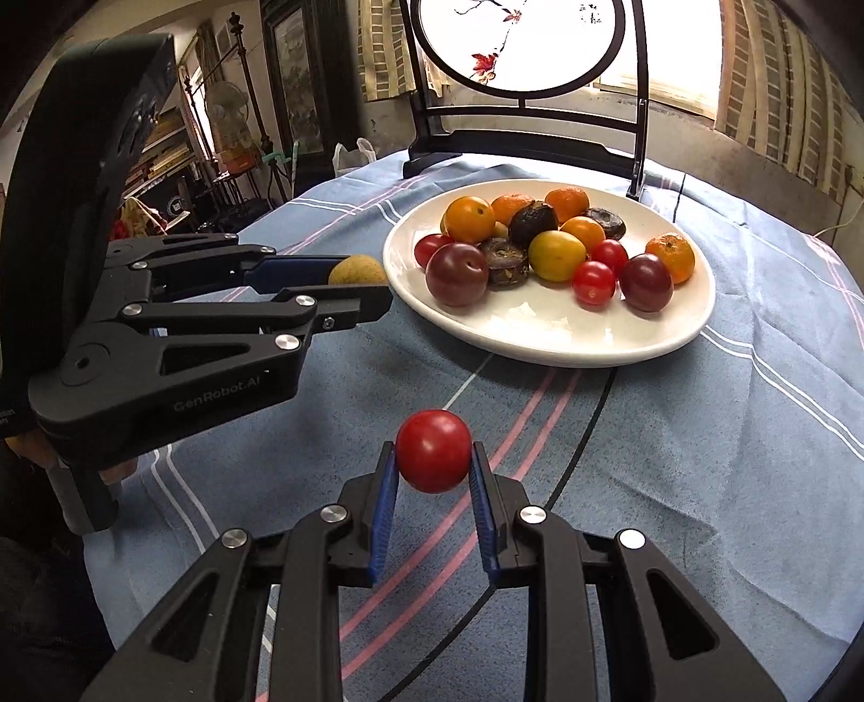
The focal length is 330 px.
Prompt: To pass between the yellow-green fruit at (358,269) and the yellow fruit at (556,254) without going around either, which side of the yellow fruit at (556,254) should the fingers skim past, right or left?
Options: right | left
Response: left

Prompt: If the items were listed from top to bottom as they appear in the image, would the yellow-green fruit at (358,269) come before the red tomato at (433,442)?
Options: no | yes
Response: yes

